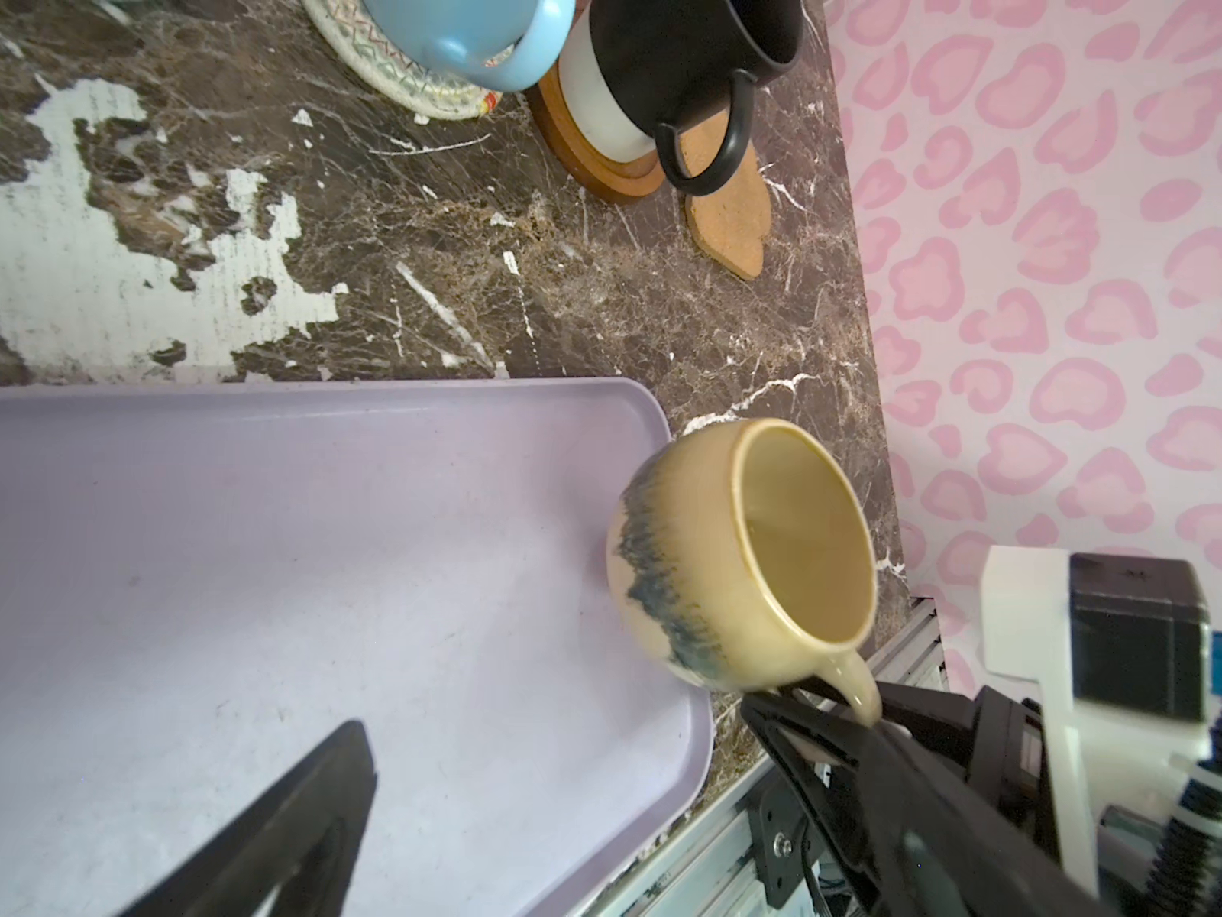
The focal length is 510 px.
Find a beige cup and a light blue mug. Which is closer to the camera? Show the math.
Beige cup: at (740, 558), depth ≈ 16.4 cm
Light blue mug: at (450, 36), depth ≈ 20.5 cm
Depths: 16.4 < 20.5
Closer: beige cup
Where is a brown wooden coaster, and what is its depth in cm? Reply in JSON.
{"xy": [730, 218], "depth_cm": 38.8}
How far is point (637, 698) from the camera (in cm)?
27.6
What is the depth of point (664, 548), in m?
0.18
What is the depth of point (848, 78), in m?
0.65
